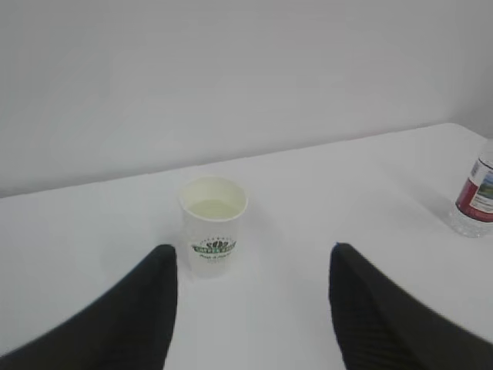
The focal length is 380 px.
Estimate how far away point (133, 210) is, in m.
0.594
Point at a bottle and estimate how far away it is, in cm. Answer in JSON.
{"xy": [471, 213], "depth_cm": 58.9}
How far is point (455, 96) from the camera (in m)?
0.926
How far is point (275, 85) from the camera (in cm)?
69.5
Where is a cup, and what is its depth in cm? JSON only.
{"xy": [212, 202], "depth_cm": 48.1}
